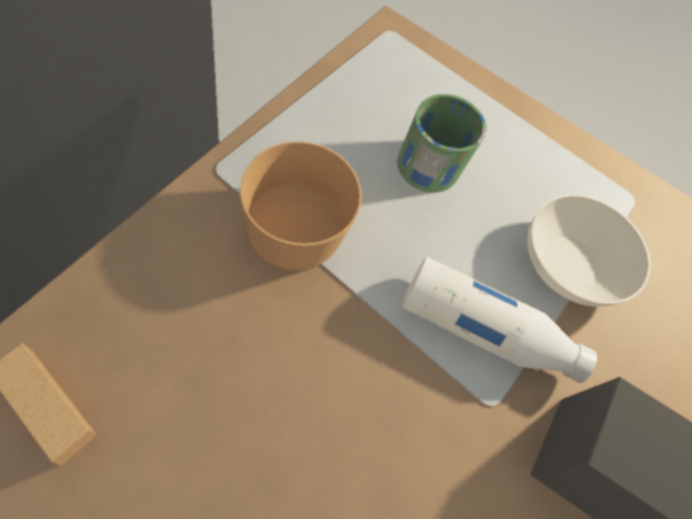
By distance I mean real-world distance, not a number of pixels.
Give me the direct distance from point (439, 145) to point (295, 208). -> 6 inches
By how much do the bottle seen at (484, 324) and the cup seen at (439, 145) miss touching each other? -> 4 inches
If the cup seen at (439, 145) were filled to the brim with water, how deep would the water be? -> 3 inches
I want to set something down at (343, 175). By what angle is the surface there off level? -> 85 degrees
